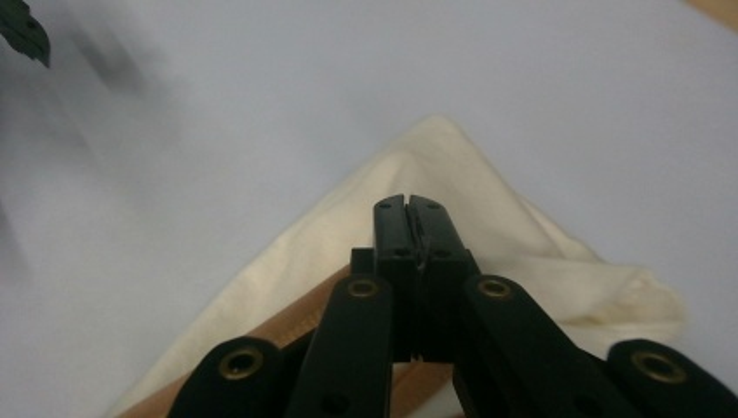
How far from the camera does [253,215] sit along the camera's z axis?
178mm

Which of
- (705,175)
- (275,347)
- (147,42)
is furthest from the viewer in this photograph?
(147,42)

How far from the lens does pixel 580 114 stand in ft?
0.662

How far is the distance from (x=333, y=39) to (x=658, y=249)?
0.202 m

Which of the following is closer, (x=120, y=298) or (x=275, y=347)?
(x=275, y=347)

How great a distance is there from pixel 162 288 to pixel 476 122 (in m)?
0.171

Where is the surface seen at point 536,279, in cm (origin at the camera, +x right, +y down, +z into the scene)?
(6.7, 2.8, 15.0)

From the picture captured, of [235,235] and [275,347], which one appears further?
[235,235]

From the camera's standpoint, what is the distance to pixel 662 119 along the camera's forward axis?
0.201m

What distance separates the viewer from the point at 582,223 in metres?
0.176

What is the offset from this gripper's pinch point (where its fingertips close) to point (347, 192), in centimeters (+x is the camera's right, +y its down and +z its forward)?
(-1.9, -1.4, 6.8)

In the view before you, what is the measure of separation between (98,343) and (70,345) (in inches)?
0.45

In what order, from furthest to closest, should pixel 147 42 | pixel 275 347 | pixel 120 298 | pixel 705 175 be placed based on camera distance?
pixel 147 42
pixel 705 175
pixel 120 298
pixel 275 347

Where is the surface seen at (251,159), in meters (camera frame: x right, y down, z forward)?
(-0.059, -0.025, 0.191)

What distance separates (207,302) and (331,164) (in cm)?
8.5

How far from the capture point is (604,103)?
20.4 cm

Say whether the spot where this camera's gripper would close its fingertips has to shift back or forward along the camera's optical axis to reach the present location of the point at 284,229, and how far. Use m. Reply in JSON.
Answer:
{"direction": "forward", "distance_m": 0.063}

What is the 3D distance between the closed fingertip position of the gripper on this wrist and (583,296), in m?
0.082

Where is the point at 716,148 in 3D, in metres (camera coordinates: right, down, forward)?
(0.179, -0.031, 0.194)

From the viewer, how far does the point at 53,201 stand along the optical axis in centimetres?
18.2

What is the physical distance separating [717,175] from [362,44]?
7.79 inches

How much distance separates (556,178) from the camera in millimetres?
186

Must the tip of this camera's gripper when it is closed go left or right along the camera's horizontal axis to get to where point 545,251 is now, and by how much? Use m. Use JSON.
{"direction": "right", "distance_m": 0.068}

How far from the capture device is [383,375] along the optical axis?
52 mm

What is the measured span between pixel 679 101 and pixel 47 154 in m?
0.337

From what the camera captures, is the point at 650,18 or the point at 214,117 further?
the point at 650,18

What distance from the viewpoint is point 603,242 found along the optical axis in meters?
0.172
